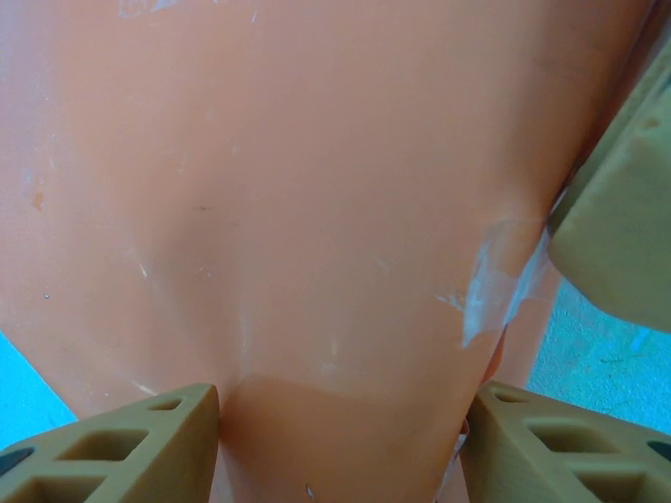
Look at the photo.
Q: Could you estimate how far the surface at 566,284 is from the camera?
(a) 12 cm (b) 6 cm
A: a
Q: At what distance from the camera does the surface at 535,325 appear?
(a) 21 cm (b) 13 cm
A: b
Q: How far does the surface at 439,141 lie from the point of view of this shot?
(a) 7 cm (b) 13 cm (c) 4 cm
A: a
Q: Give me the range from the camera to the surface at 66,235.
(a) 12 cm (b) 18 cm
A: a
